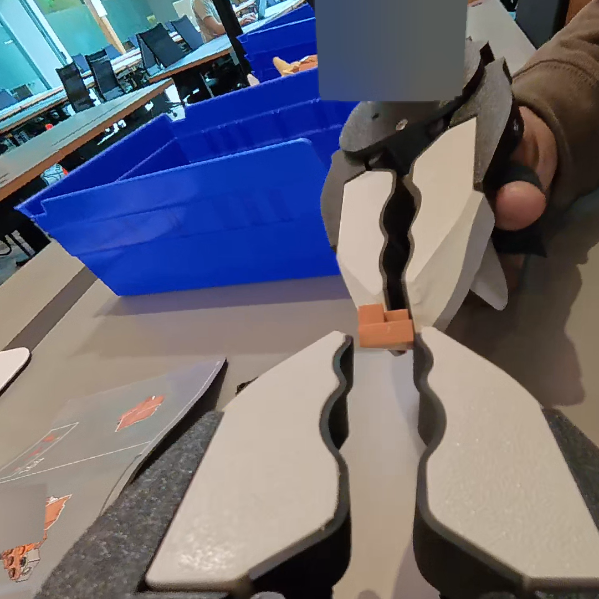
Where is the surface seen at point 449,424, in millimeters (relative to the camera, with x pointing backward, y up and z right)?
(-84, -26, 30)

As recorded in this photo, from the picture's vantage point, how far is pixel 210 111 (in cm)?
53.9

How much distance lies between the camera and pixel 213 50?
3.91 meters

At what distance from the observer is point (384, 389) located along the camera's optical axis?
236mm

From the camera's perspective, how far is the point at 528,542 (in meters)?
0.06

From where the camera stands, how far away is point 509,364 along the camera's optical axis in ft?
0.70

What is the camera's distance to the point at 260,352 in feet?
1.03

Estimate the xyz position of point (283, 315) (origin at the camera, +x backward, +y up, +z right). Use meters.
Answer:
(-0.339, -0.016, -0.008)

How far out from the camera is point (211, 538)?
0.222 feet

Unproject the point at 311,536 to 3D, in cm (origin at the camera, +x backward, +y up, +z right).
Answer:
(-6.5, -3.7, 0.2)

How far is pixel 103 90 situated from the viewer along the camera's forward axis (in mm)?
5607

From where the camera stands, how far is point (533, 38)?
989 mm
